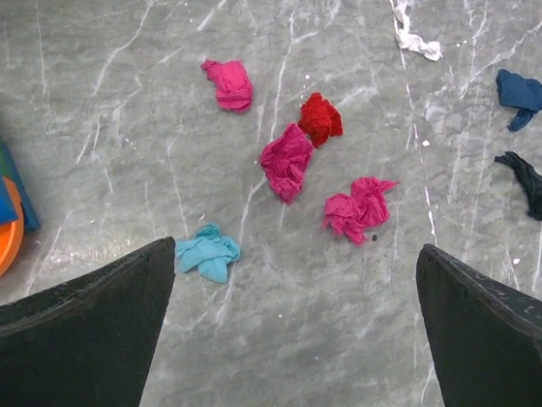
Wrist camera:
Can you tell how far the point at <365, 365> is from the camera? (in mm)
approximately 335 millimeters
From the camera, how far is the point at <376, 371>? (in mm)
approximately 336 millimeters
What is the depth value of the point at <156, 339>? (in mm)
approximately 137 millimeters
